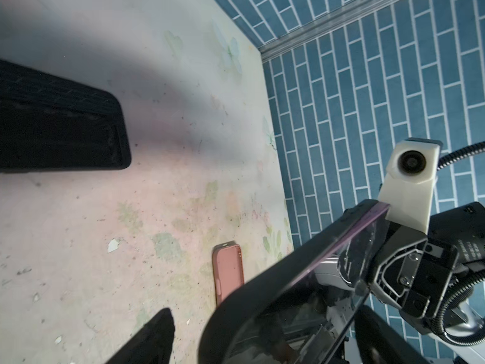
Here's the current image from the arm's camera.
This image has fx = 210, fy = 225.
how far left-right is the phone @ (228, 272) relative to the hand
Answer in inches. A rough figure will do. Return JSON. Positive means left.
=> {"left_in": 2}
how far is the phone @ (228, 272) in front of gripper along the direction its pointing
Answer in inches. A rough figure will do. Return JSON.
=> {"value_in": 8}
